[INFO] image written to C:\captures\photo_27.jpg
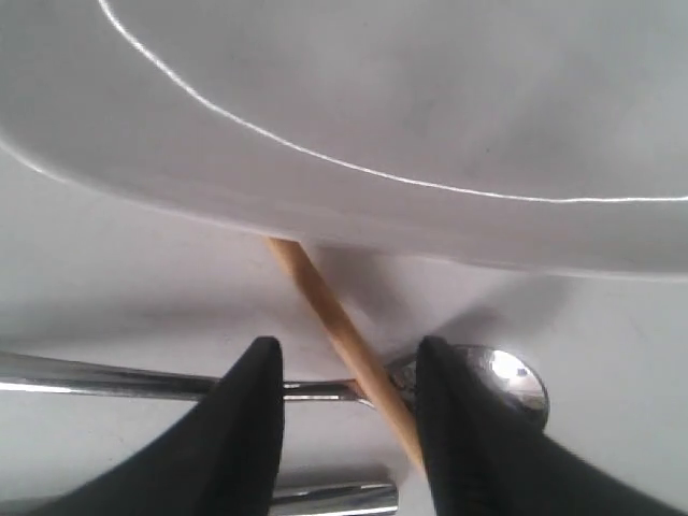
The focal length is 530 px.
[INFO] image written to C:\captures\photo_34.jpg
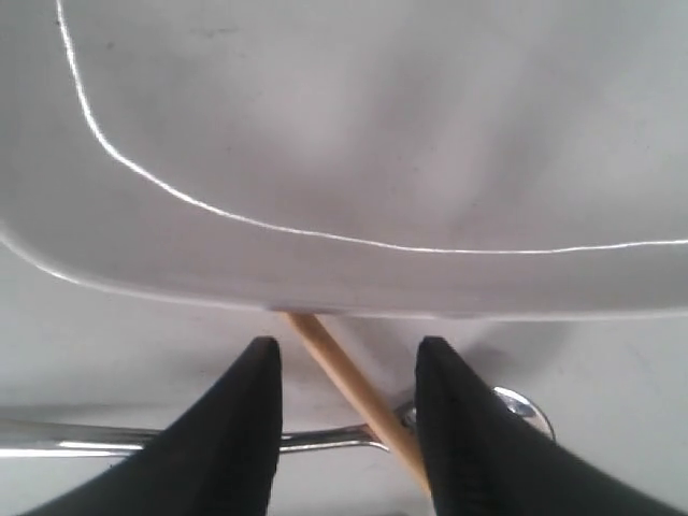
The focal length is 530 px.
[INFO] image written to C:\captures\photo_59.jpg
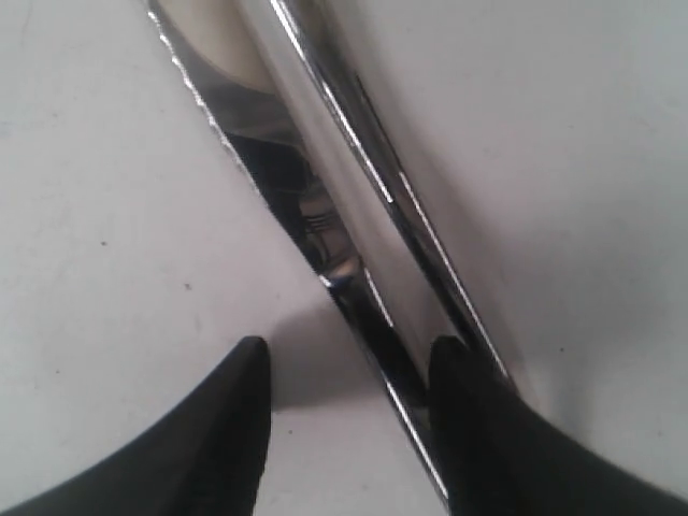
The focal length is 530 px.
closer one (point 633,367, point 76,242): point 76,242
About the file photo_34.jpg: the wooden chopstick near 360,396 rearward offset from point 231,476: 7 cm
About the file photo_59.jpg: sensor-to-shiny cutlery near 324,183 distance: 12 cm
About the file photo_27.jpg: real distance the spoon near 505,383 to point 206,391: 8 cm
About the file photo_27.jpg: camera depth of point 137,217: 13 cm
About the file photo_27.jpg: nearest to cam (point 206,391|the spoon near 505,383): point 206,391
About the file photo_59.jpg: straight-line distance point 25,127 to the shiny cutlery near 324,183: 6 cm
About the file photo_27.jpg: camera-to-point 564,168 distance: 15 cm
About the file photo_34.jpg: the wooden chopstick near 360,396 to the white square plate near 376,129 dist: 7 cm
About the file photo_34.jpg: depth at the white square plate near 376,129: 15 cm
